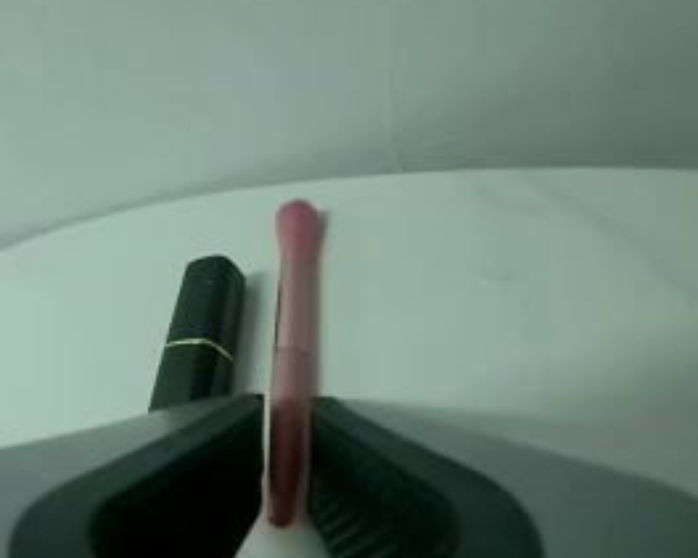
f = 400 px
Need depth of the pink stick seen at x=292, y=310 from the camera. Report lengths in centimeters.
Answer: It's roughly 13.7 centimeters from the lens.
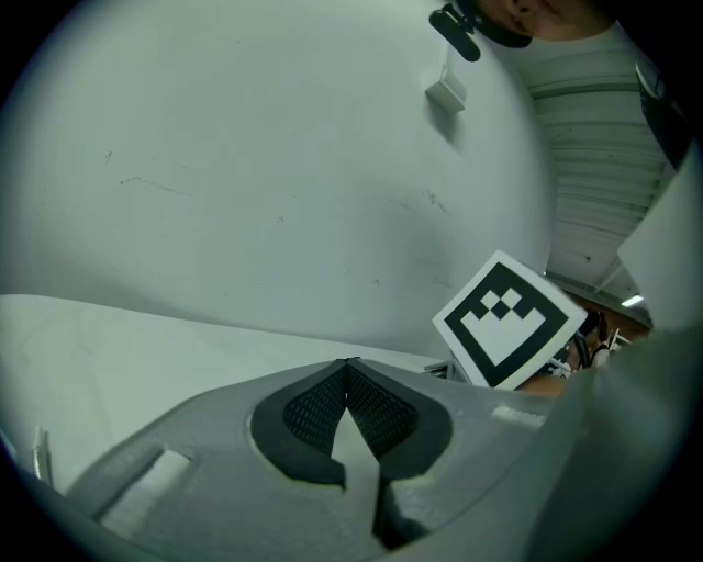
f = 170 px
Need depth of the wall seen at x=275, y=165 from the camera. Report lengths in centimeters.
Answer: It's roughly 18.6 centimeters from the lens.
